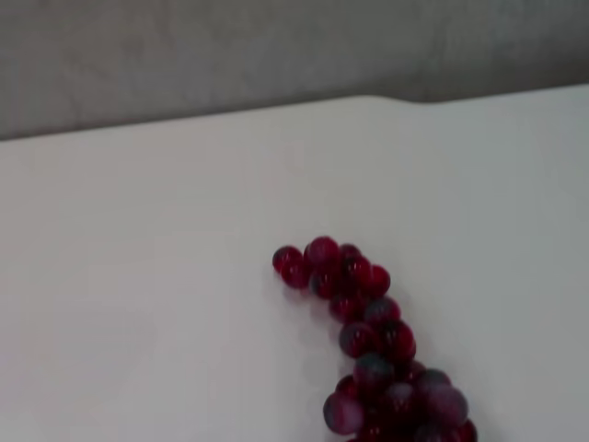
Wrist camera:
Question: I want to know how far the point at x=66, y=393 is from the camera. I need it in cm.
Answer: 29.5 centimeters

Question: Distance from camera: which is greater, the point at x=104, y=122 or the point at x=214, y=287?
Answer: the point at x=104, y=122

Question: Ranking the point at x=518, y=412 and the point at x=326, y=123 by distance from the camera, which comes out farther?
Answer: the point at x=326, y=123

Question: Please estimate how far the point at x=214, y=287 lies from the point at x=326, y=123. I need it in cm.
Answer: 16.5 centimeters

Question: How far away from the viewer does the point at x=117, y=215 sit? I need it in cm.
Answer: 38.3 centimeters

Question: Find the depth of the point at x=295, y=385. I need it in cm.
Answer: 28.4 centimeters

